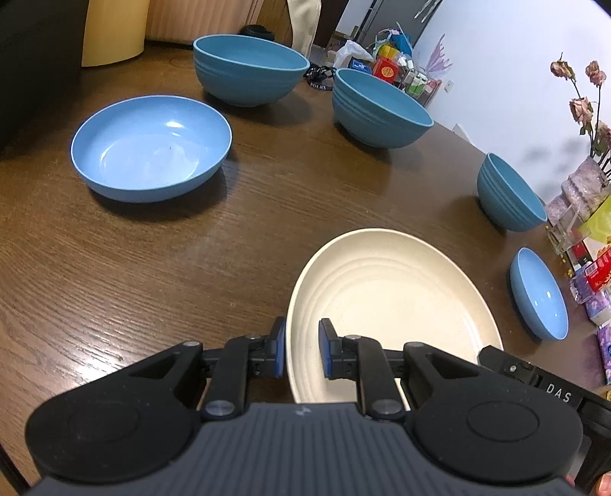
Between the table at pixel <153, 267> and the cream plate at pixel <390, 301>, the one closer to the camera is the table.
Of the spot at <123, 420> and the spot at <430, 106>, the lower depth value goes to the spot at <123, 420>.
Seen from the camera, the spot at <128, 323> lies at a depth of 15.0 cm.
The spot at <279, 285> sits 20.5 cm from the camera.
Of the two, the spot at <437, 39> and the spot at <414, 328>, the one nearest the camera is the spot at <414, 328>.
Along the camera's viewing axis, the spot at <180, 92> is 31.6 cm out.
